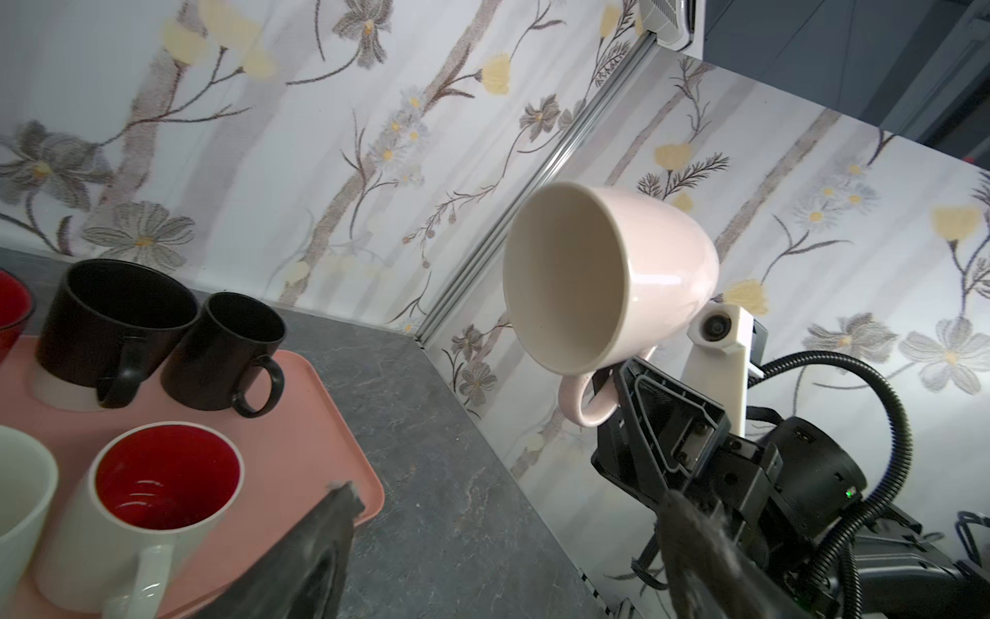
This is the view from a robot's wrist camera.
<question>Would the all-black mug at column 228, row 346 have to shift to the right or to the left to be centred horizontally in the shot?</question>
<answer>right</answer>
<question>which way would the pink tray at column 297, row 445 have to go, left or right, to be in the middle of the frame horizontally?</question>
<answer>right</answer>
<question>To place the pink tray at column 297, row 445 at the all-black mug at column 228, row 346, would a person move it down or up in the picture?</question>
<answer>up</answer>
